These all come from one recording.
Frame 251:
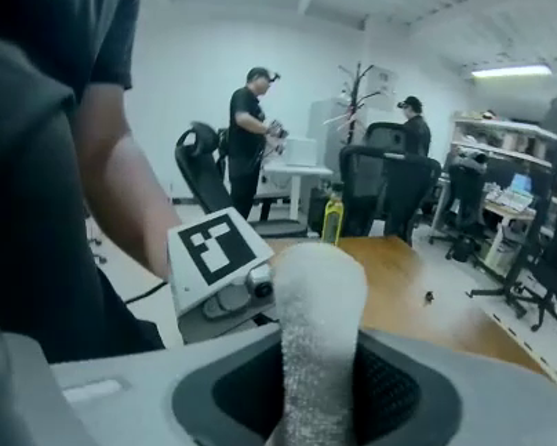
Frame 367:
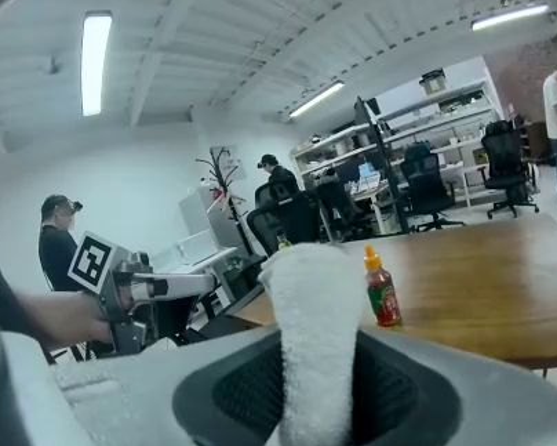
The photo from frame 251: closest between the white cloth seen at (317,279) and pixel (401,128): white cloth seen at (317,279)
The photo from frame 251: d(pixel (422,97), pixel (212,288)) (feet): 12
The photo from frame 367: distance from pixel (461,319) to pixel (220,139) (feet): 12
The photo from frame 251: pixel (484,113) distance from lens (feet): 7
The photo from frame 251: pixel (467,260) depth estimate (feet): 6
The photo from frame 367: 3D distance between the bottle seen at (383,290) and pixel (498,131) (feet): 10
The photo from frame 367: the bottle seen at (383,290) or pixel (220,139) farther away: pixel (220,139)
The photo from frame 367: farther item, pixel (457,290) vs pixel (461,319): pixel (457,290)
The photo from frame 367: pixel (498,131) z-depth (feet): 5
